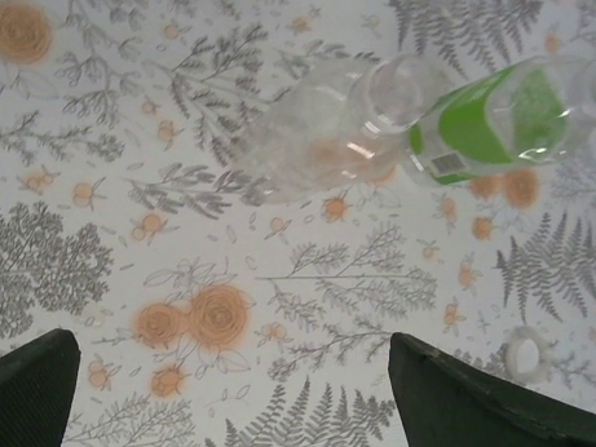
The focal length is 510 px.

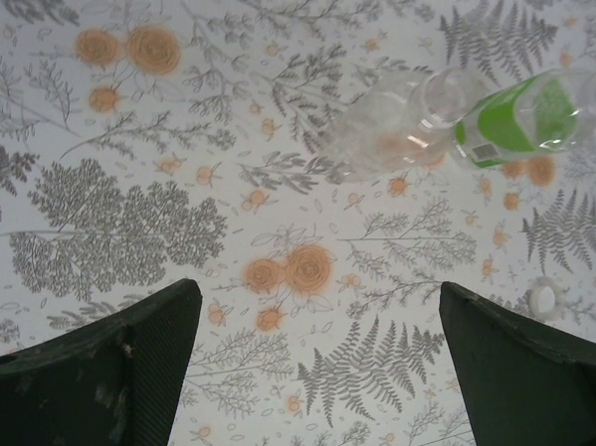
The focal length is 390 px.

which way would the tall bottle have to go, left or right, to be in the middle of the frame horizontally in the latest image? left
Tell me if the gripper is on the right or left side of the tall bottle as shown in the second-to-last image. left
